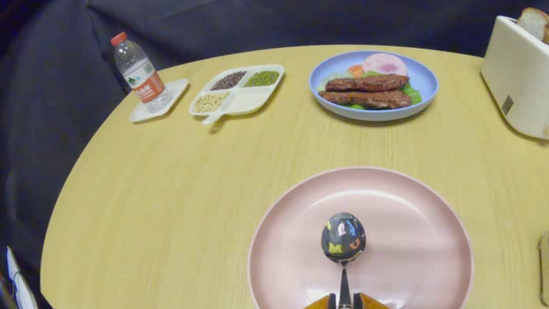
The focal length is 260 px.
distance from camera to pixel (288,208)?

Close to 25.0 cm.

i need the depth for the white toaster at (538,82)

Looks like 17.7 cm.

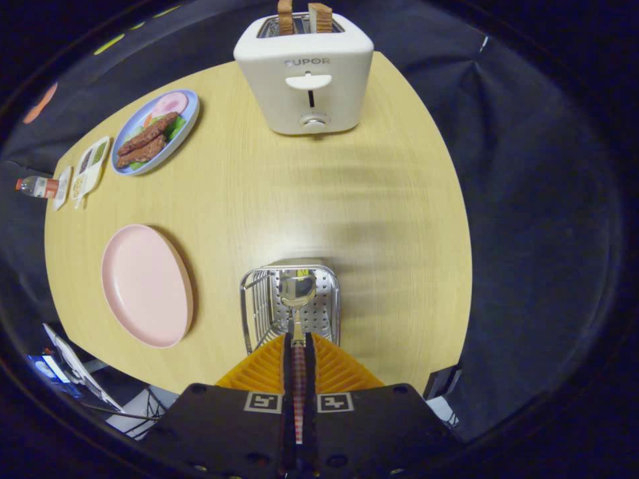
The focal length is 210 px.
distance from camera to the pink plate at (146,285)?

Close to 24.6 cm.

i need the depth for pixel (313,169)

Looks like 26.2 cm.

